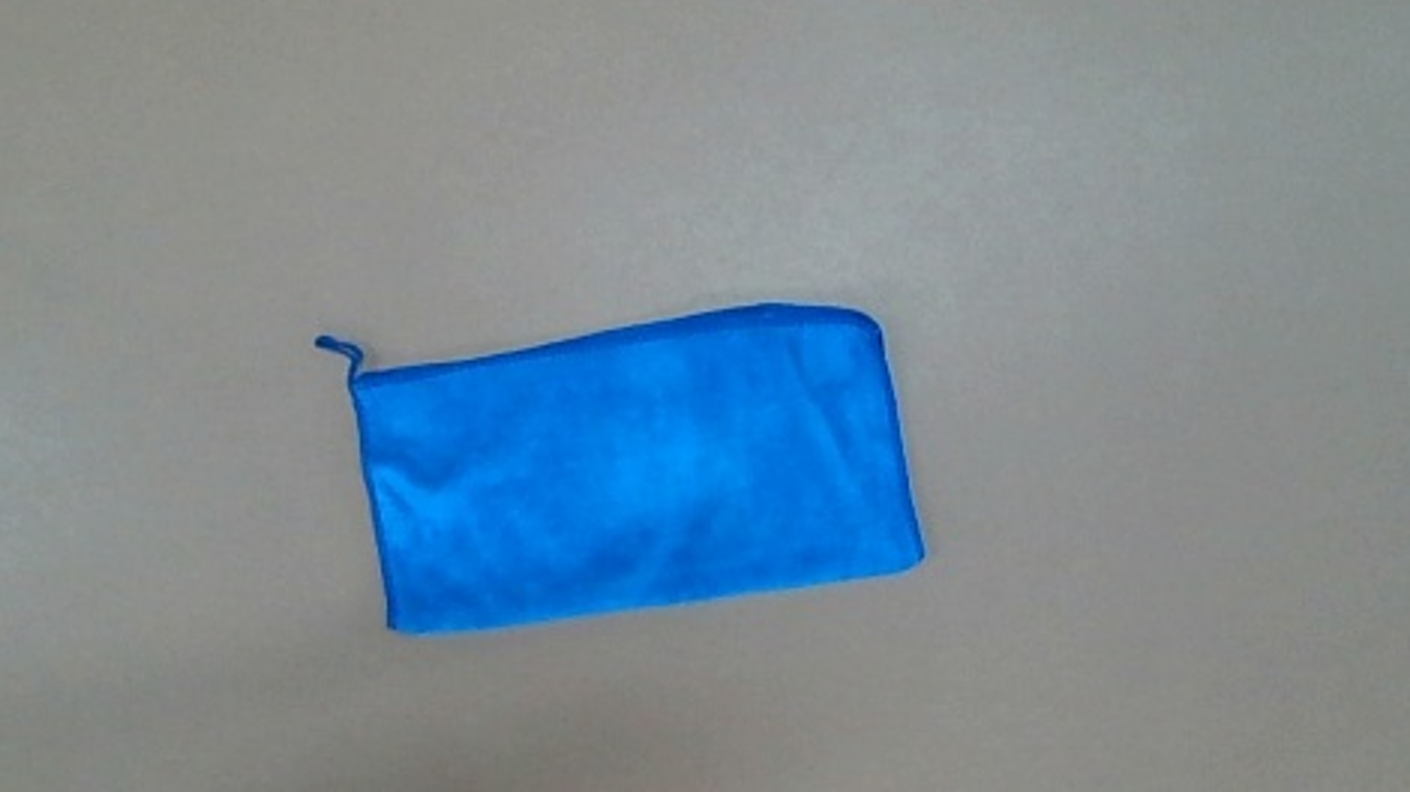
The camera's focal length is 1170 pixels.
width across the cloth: 148 mm
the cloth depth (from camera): 630 mm
